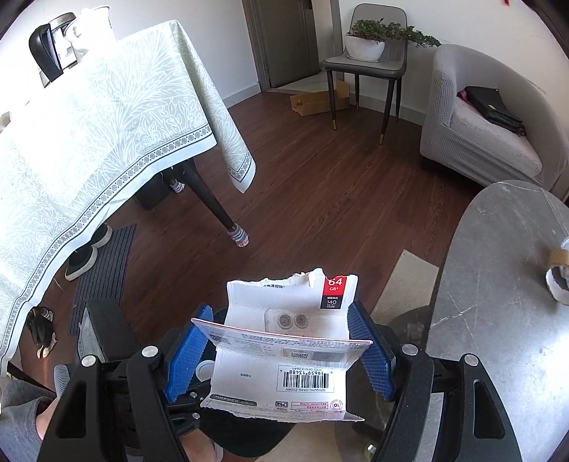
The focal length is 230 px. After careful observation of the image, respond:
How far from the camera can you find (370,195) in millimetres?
894

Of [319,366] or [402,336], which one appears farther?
[402,336]

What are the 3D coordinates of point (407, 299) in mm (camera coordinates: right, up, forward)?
(375, -203, 608)

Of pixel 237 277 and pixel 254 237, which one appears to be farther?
pixel 254 237

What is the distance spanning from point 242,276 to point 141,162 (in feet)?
1.597

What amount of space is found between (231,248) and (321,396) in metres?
0.748

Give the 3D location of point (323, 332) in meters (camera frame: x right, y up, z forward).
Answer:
(0.022, -0.056, 0.119)

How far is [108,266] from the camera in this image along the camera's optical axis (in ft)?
2.743

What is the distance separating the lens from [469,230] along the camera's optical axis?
0.142 m

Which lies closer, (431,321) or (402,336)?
(431,321)

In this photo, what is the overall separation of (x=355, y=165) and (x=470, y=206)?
93.5 cm

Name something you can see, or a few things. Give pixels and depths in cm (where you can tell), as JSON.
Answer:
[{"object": "grey round table", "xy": [505, 327]}, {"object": "armchair", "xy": [482, 128]}, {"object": "cardboard tape roll", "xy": [560, 281]}, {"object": "clothed dining table", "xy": [73, 132]}, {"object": "torn white memory-card package", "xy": [286, 346], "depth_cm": 9.0}]

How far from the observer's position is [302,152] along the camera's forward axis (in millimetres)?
1141

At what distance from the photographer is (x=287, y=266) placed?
74.1 cm

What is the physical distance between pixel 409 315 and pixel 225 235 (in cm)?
67.9

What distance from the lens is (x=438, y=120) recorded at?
68.9 centimetres

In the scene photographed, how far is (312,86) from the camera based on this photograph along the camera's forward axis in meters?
1.893

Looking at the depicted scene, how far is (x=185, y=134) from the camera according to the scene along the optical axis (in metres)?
0.377
